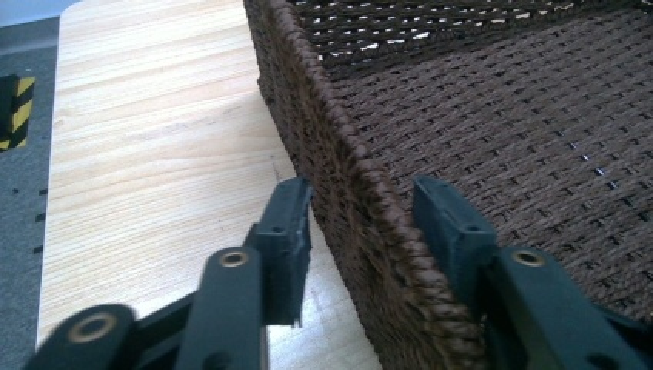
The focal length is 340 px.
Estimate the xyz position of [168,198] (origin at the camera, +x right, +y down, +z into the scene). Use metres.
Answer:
(-0.106, 0.009, 0.223)

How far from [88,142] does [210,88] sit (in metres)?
0.099

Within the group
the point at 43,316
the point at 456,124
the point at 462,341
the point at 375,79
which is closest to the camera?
the point at 462,341

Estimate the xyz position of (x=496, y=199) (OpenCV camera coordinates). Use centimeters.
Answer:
(10.7, 0.9, 21.1)

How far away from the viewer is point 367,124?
24.3 cm

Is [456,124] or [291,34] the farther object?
[456,124]

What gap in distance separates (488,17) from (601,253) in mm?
212

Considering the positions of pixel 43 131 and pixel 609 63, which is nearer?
pixel 609 63

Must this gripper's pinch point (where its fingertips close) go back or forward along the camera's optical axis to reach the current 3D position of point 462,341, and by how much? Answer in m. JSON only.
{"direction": "back", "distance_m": 0.046}

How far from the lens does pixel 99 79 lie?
11.17 inches

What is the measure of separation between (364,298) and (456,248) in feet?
0.301

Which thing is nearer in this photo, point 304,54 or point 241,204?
point 304,54

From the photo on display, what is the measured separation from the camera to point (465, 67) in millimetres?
275

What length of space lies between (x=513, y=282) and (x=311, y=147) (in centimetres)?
11.2

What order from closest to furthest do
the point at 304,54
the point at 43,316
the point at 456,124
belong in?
the point at 304,54, the point at 43,316, the point at 456,124

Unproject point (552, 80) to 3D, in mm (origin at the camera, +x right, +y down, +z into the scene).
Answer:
(181, -84, 267)

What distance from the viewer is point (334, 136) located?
0.098m

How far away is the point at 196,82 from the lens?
0.921 ft

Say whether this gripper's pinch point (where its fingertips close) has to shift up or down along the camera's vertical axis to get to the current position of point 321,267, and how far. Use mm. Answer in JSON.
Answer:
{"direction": "down", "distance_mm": 41}

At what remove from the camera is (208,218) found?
0.704 feet

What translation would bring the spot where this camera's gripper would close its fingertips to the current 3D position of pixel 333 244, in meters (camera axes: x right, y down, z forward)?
(-0.006, 0.026, 0.074)

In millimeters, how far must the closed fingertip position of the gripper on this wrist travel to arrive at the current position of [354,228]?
10

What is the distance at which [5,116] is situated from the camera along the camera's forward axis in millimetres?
1089

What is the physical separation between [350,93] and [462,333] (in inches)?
8.51

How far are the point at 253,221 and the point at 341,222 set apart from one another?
8.5 centimetres

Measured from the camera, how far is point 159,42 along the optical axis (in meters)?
0.309

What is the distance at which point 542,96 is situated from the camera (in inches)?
10.15
